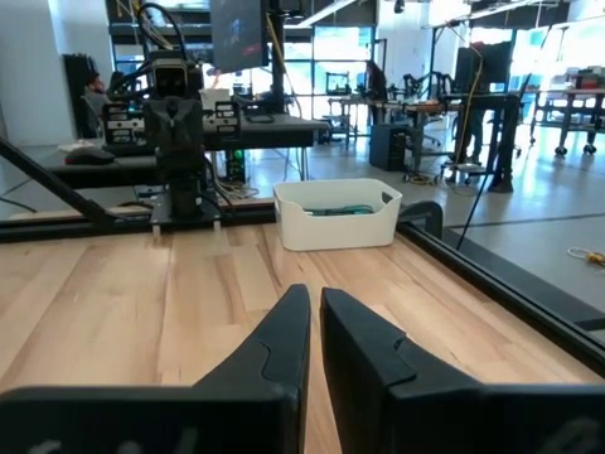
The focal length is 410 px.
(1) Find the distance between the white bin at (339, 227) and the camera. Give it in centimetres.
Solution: The distance from the camera to the white bin at (339, 227) is 63.6 cm.
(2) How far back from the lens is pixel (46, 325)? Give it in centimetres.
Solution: The camera is separated from pixel (46, 325) by 43.5 cm.
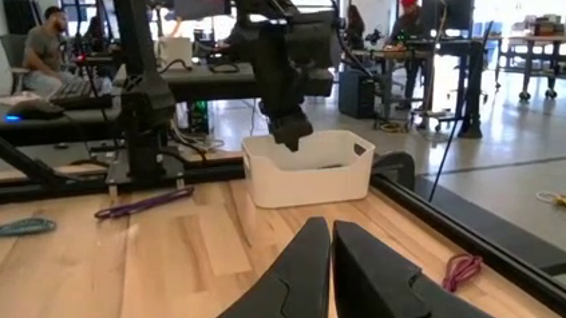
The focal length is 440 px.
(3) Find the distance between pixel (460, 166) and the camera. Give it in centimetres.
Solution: The distance from the camera to pixel (460, 166) is 331.2 cm.
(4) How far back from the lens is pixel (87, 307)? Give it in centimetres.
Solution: The camera is separated from pixel (87, 307) by 42.2 cm.
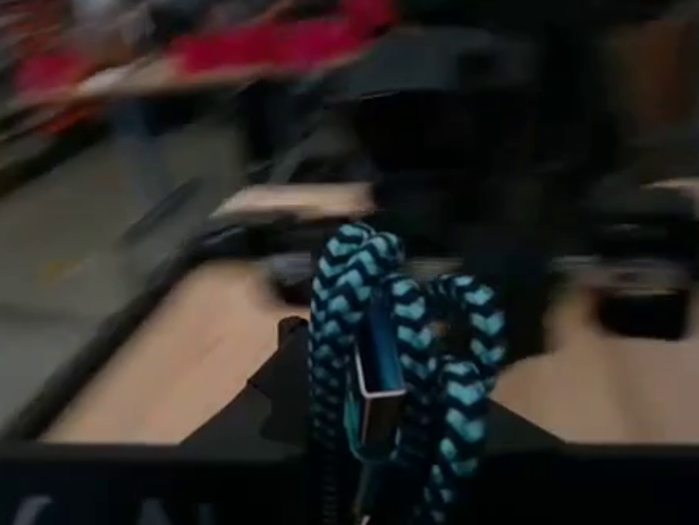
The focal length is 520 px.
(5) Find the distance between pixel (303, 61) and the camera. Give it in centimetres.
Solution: The distance from the camera to pixel (303, 61) is 195.2 cm.
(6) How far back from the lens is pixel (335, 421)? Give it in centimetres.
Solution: The camera is separated from pixel (335, 421) by 7.5 cm.
